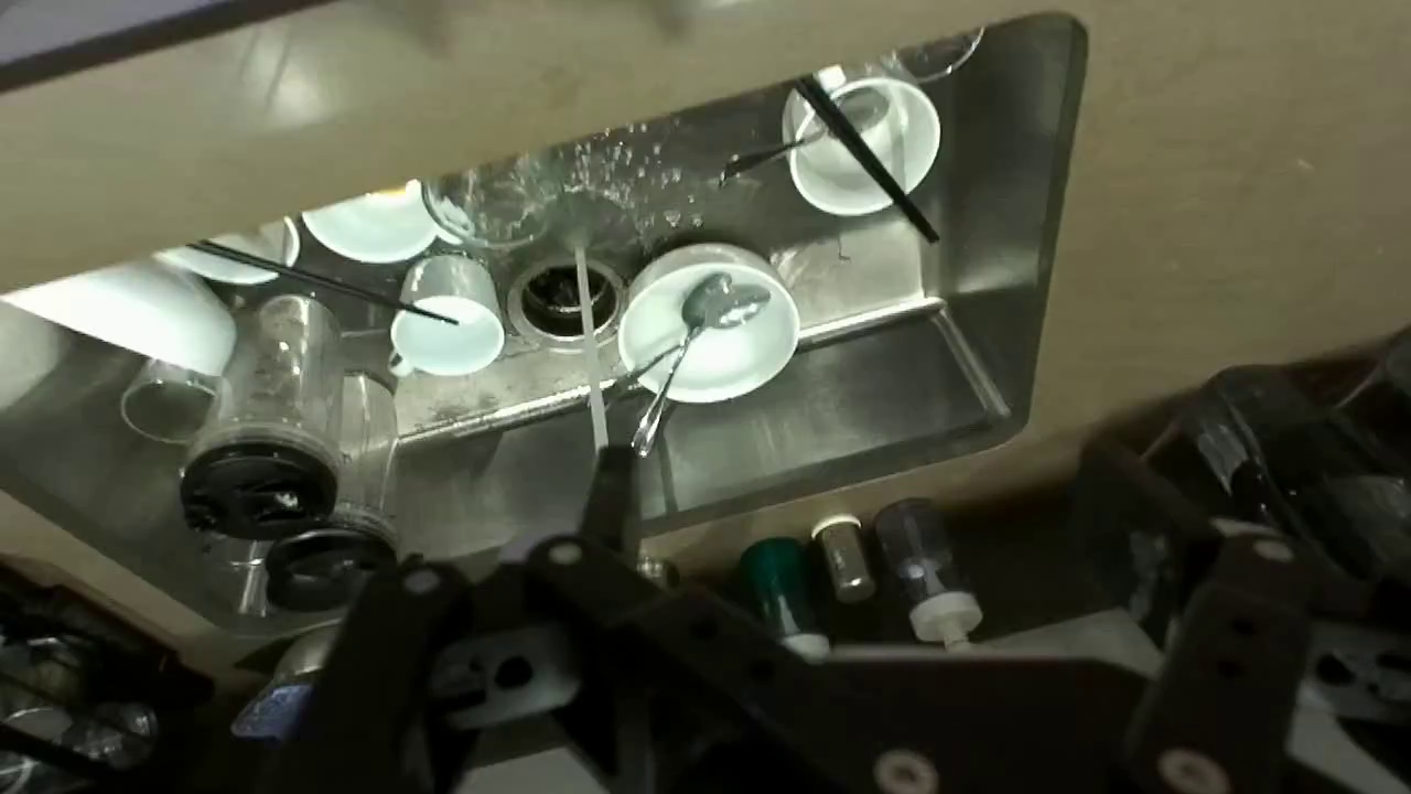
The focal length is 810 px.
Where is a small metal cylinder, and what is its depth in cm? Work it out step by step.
Position in the image: (835, 530)
Endpoints: (831, 516), (864, 599)
Span in the image = sqrt((864 - 831)**2 + (599 - 516)**2) = 89 px
True span ~ 8.0 cm
Depth = focal length * true span / span in the image = 810 * 8.0 / 89 = 72.8 cm
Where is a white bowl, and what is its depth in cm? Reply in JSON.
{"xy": [736, 356], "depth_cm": 78.7}
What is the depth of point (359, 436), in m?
0.70
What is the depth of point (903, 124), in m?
0.63
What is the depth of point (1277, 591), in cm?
10.8
